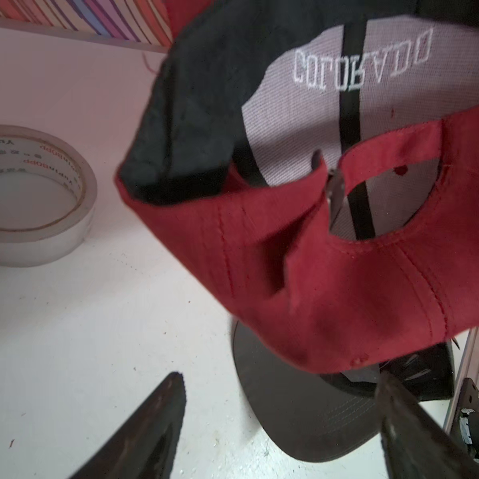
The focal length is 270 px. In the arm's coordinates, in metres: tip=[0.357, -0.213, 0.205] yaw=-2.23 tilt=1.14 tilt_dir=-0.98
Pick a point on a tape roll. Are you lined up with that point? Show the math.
Tape roll: pixel (6, 194)
Spot straight below the gripper: (147, 406)
Offset right in the picture ≈ -0.152 m
Offset up in the picture ≈ 0.144 m
Picture right, in the arm's axes = (cos(yaw), sin(yaw)) = (cos(-2.23), sin(-2.23)) = (-0.612, -0.790)
Picture up, in the arm's axes = (-sin(yaw), cos(yaw)) = (0.790, -0.612)
Move = offset right × picture right + offset up × picture up = -0.152 × (-0.612, -0.790) + 0.144 × (0.790, -0.612) = (0.207, 0.032) m
New position = tip + move = (0.357, -0.213) + (0.207, 0.032) = (0.564, -0.181) m
Length of the move = √(0.207² + 0.032²) = 0.209 m
Lined up (within 0.02 m)? 0.209 ≥ 0.02, so no
